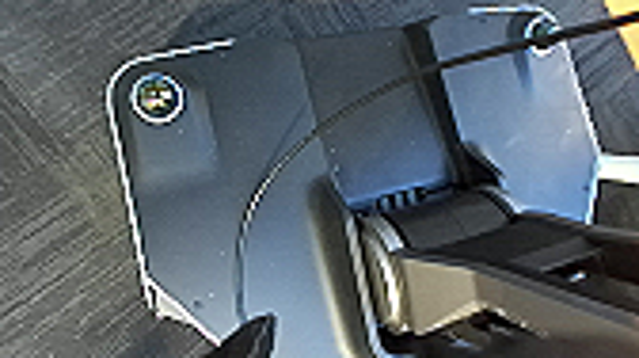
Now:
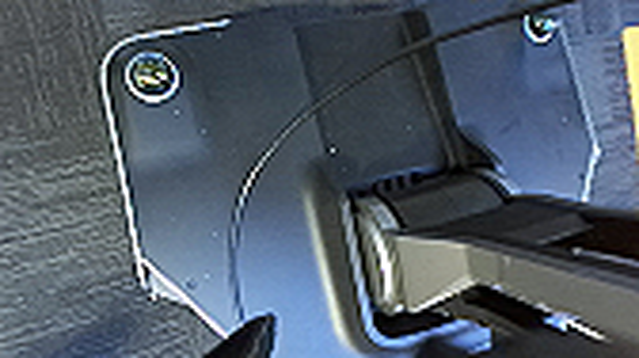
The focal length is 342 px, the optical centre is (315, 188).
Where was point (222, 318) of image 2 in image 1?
out of view
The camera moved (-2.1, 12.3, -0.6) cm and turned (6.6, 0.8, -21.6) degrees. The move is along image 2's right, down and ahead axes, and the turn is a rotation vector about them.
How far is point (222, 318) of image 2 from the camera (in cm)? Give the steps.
Match in image 1: out of view, so can't triangulate
Estimated depth ≈ 38.0 cm
